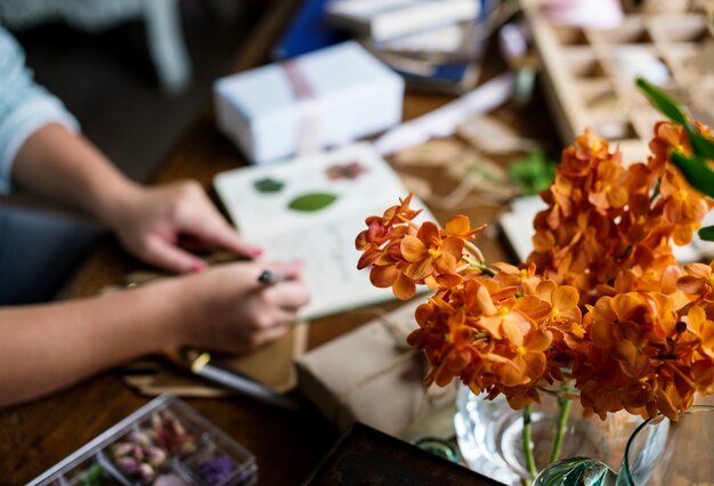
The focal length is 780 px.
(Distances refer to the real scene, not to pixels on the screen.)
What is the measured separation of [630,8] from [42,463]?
3.31 feet

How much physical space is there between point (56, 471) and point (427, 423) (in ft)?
0.97

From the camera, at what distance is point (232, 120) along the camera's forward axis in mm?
1005

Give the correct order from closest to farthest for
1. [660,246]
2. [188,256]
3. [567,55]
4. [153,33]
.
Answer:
1. [660,246]
2. [188,256]
3. [567,55]
4. [153,33]

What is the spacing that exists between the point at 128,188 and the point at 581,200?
59 cm

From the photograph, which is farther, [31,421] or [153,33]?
[153,33]

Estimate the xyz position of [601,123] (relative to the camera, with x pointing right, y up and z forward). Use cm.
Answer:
(30, 14, 95)

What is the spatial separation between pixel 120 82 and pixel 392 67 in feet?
5.69

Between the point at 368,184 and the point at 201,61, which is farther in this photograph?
the point at 201,61

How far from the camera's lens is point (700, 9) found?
110 cm

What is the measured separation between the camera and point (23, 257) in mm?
1054

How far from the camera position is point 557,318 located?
0.43 m

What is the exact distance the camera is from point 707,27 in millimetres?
1047

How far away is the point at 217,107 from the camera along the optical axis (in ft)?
3.43

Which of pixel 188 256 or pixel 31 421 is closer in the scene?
pixel 31 421

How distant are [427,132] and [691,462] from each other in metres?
0.66

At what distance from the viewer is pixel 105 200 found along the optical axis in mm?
919

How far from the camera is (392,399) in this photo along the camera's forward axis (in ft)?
2.10

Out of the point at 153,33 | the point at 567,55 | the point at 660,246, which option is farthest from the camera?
the point at 153,33

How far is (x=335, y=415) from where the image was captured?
0.64 metres

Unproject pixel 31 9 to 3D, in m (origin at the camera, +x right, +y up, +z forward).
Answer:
(-1.00, 0.72, 2.41)

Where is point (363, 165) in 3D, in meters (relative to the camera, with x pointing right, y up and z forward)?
(0.01, 0.10, 0.97)

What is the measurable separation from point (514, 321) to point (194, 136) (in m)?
0.75
